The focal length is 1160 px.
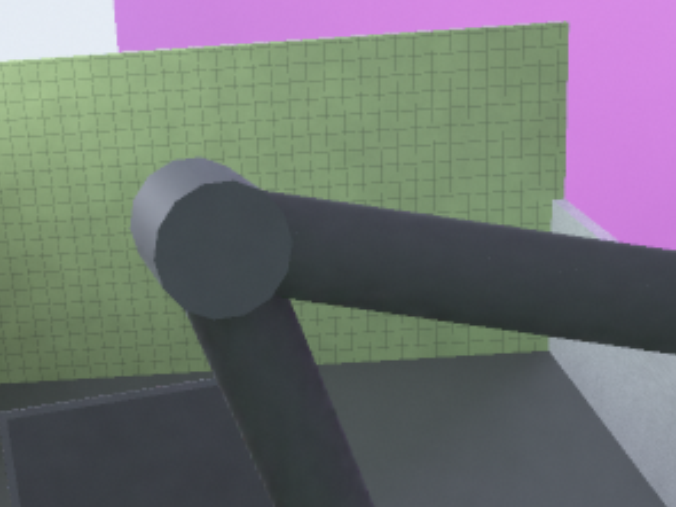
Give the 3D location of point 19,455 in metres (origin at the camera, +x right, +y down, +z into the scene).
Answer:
(-0.339, 0.214, 1.197)

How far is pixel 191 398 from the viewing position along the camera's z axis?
1.266 metres

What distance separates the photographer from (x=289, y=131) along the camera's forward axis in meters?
1.807

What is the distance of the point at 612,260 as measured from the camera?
0.812 m

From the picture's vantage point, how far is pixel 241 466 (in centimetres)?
126.6

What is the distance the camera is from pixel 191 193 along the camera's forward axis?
0.752 metres

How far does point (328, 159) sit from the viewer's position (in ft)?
5.980

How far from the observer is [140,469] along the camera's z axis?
1232 millimetres

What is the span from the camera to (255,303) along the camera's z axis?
0.784m

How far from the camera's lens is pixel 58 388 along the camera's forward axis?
1839 mm
